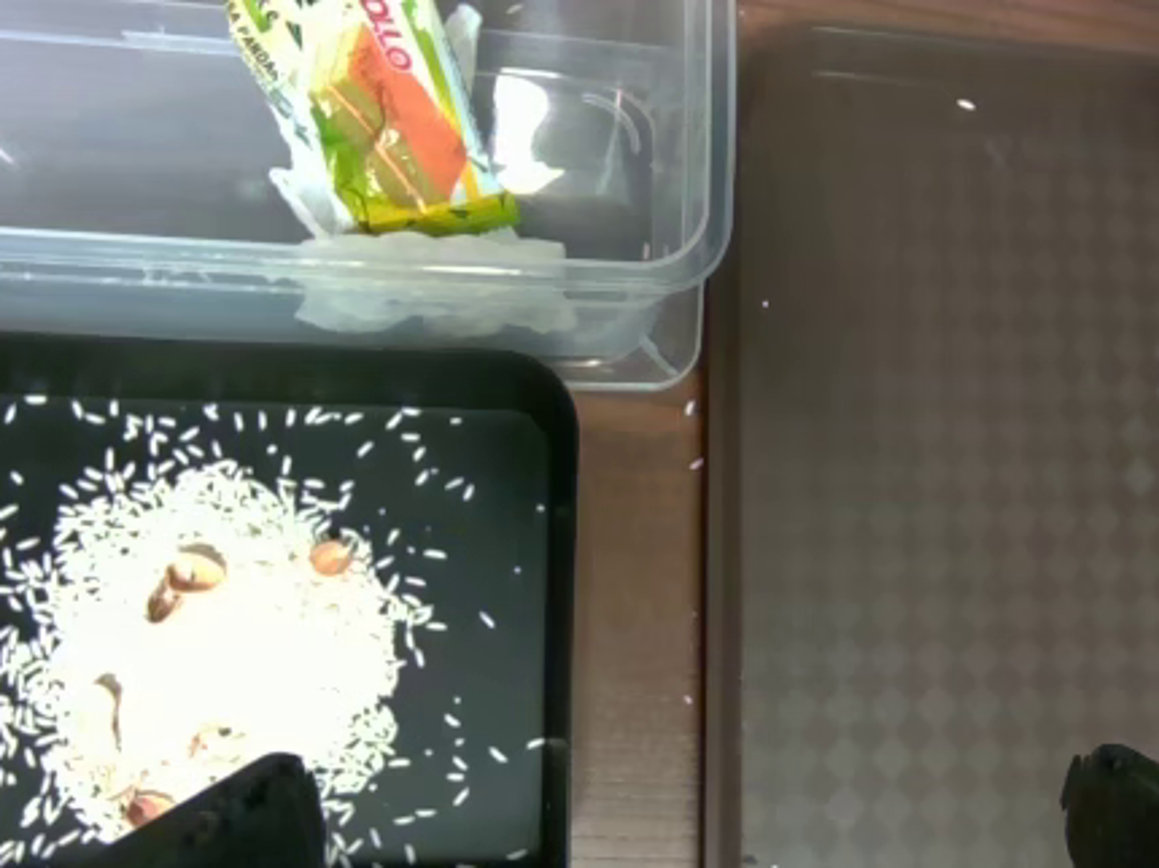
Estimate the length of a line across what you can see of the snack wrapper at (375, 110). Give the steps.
Physical span ~ 5.6 cm
Opposite edges: (288, 145), (459, 77)
Span in pixels = sqrt((459 - 288)**2 + (145 - 77)**2) = 184 px
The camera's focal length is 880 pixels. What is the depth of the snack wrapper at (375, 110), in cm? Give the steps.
Depth = focal length * physical span / span in pixels = 880 * 5.6 / 184 = 26.8 cm
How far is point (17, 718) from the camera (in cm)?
28.1
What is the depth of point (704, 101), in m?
0.242
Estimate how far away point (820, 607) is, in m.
0.323
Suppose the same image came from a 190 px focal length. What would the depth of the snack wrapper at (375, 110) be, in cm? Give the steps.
Depth = focal length * physical span / span in pixels = 190 * 5.6 / 184 = 5.8 cm
